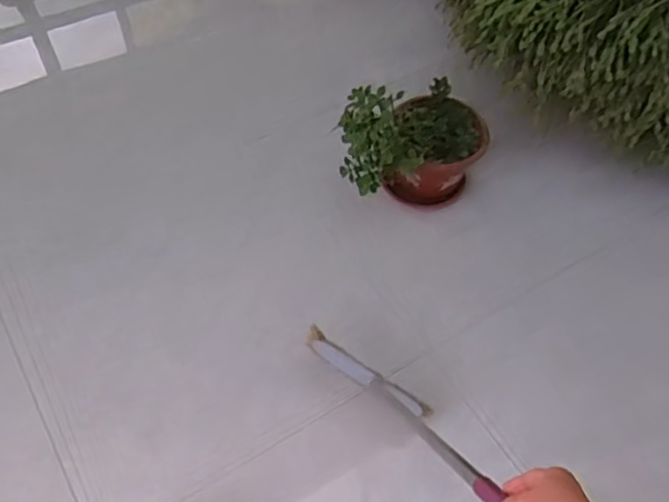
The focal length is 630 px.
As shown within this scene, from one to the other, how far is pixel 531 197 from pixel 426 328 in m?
0.564

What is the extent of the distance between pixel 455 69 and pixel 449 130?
334 millimetres

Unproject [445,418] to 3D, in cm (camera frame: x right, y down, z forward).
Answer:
(24.5, 37.0, 139.3)

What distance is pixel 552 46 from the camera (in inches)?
59.34

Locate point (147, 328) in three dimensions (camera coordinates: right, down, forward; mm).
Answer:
(-438, 183, 1472)

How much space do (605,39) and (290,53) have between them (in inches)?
52.12

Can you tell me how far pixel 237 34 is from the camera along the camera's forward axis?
2523 mm

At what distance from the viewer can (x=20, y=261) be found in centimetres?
157.9

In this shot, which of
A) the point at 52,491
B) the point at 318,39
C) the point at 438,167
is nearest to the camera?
the point at 52,491

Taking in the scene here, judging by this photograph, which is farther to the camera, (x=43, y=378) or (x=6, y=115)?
(x=6, y=115)

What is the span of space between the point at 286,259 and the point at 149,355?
393 mm

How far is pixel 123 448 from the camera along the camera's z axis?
1.322m

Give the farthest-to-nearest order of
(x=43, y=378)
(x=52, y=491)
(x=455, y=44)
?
1. (x=455, y=44)
2. (x=43, y=378)
3. (x=52, y=491)

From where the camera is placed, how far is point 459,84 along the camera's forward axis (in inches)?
73.10

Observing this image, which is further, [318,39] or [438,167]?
[318,39]

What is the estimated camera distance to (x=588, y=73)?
1.518m

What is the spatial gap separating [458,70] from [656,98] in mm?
543

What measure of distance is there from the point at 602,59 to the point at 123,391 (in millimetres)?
1335

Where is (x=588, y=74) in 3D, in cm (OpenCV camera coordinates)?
(60.5, -42.0, 152.0)

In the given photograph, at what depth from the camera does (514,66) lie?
162.3 cm

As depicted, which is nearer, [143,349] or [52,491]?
[52,491]

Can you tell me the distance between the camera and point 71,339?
1.457 metres

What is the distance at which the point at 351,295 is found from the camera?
156.5 centimetres
